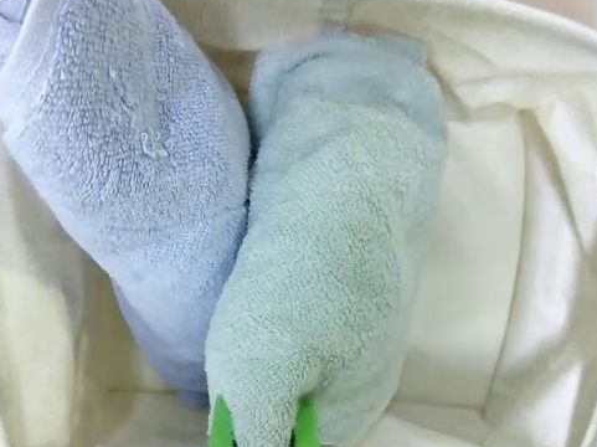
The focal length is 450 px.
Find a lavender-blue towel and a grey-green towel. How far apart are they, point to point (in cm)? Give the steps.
Lavender-blue towel: at (133, 169), depth: about 13.4 cm
Grey-green towel: at (336, 282), depth: about 13.6 cm
Offset across the image: about 7.2 cm
Depth offset = 13.6 - 13.4 = 0.2 cm
Straight-line distance = sqrt(offset across the image^2 + depth offset^2) = sqrt(7.2^2 + 0.2^2) = 7.2 cm
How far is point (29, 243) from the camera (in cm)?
16.8
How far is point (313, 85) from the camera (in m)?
0.152
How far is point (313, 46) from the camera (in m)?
0.152
